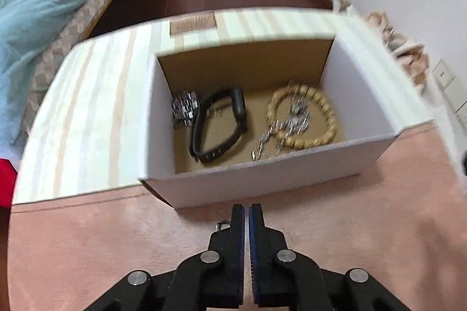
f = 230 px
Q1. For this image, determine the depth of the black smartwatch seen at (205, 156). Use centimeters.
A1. approx. 20.1 centimeters

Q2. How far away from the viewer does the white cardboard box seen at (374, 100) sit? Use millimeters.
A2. approx. 164 millimeters

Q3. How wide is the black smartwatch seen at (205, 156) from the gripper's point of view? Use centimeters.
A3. approx. 5.0 centimeters

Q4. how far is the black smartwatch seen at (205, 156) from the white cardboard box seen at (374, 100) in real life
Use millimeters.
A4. approx. 150 millimeters

